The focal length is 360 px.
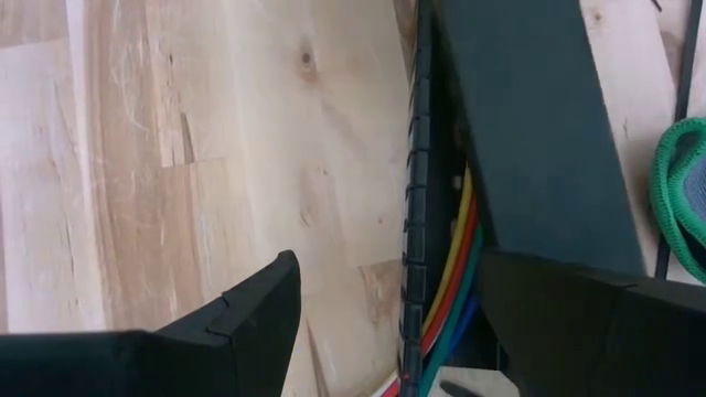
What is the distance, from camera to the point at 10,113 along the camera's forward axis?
192 millimetres

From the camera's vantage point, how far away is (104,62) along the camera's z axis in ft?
0.634

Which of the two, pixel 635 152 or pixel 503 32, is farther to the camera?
pixel 635 152

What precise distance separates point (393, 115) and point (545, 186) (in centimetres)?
9.1

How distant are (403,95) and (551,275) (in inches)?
5.17

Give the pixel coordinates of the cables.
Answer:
(447, 277)

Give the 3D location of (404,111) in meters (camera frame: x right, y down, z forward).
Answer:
(0.025, -0.046, 0.184)

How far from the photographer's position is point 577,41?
0.117 metres

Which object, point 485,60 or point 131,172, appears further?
point 131,172

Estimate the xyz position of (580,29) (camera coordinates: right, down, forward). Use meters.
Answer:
(0.075, -0.057, 0.117)

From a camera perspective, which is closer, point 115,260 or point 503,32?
point 503,32

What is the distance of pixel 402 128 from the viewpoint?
0.600 feet

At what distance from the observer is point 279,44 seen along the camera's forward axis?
190 millimetres

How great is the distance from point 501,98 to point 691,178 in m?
0.116

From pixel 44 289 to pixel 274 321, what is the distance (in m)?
0.177

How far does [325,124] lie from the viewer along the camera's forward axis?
18.5cm

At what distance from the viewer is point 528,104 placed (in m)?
0.115

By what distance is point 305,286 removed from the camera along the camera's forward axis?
0.581 ft
